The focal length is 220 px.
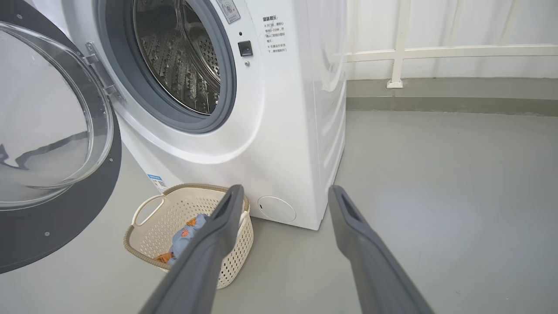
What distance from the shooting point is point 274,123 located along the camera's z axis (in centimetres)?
38.6

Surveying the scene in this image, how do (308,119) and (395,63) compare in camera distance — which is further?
(395,63)

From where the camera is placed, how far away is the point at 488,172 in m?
0.629

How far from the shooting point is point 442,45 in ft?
3.082

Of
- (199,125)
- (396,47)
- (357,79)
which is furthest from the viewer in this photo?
(357,79)

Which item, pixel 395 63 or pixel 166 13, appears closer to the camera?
pixel 166 13

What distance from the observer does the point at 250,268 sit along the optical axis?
518 mm

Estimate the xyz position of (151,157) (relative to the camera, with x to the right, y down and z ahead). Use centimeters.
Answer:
(-37.1, 0.2, 62.2)

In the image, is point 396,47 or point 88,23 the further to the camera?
point 396,47

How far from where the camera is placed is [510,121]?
0.815 m

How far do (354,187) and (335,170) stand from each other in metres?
0.078

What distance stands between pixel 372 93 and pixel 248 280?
964 millimetres

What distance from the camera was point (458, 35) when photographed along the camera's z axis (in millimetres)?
904

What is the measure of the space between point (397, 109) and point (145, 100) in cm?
101.5

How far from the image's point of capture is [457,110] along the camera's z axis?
920 mm

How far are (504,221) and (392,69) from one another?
2.563ft

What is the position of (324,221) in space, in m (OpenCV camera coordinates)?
(0.120, 0.176, 0.589)

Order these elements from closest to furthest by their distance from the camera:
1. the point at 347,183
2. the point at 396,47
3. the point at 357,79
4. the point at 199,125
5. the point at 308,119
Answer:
the point at 308,119, the point at 199,125, the point at 347,183, the point at 396,47, the point at 357,79

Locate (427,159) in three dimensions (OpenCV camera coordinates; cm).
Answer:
(49.7, 1.1, 72.3)

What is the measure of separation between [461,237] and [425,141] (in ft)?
1.375

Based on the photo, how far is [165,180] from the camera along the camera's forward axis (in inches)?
26.63

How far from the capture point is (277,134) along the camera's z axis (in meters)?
0.399

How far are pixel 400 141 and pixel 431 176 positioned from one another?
8.34 inches
